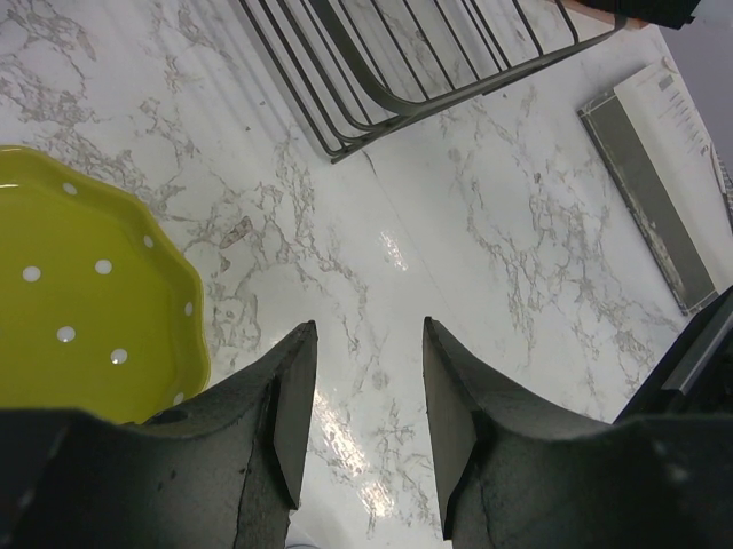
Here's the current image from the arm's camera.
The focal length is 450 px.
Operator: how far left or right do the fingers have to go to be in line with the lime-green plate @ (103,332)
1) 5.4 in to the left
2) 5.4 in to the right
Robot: 1)
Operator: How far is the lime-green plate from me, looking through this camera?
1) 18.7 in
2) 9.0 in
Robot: 2)
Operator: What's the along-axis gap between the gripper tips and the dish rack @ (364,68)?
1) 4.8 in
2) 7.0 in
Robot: 1)
